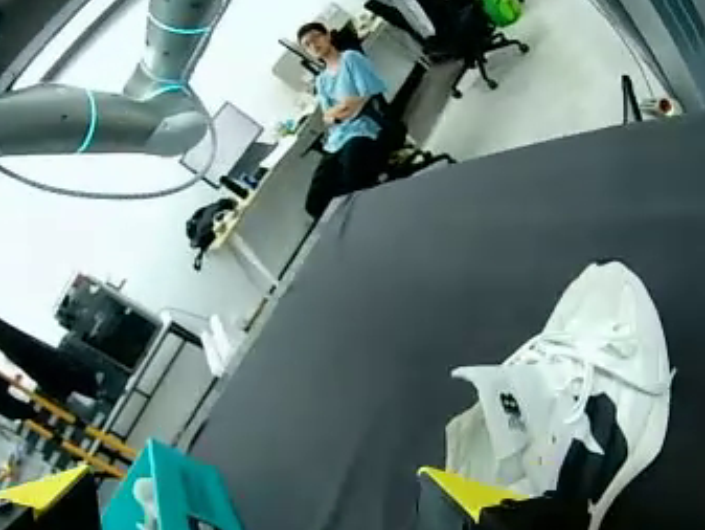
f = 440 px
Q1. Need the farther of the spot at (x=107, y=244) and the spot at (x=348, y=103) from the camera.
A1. spot at (x=107, y=244)

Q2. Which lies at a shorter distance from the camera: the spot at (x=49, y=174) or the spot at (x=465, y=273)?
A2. spot at (x=465, y=273)

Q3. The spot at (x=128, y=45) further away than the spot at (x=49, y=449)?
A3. yes

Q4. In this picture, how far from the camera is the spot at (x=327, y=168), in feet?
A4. 7.8

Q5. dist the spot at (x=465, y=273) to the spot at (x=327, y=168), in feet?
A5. 6.3

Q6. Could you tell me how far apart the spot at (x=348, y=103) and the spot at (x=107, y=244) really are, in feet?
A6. 6.3

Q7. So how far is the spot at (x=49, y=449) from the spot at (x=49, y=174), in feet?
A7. 6.4

